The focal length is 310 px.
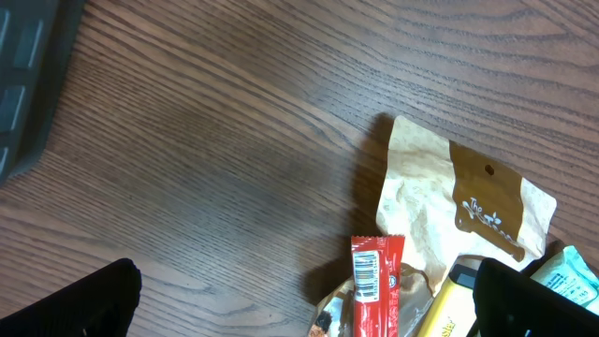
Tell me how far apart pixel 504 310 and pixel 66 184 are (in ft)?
0.87

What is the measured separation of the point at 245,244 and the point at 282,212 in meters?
0.04

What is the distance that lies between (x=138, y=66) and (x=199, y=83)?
0.136 feet

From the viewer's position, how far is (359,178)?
0.22 meters

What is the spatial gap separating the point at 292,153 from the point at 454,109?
0.12 m

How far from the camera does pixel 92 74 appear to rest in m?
0.20

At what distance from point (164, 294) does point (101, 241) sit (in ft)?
0.21

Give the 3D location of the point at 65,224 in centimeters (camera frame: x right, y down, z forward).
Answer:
(-17.7, 4.1, 22.7)

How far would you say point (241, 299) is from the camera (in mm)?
245

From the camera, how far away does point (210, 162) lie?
218 mm

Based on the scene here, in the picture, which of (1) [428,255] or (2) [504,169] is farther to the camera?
(2) [504,169]

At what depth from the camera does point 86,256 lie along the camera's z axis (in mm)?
233

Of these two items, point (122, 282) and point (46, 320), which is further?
point (122, 282)

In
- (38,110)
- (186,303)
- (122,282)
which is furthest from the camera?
(186,303)

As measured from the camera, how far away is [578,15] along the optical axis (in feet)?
0.67

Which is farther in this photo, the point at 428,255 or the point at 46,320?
the point at 428,255

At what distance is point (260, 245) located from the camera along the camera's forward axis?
23.4cm

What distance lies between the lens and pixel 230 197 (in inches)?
8.85

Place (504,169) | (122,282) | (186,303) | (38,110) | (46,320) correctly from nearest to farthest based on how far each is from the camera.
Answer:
(46,320)
(122,282)
(38,110)
(504,169)
(186,303)

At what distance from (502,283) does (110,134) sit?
0.23 meters

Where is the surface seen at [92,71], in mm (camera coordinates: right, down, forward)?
(-140, -66, 202)

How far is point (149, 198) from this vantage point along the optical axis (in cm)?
22.4

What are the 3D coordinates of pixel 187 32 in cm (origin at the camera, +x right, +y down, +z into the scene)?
(-7.4, -9.0, 19.9)
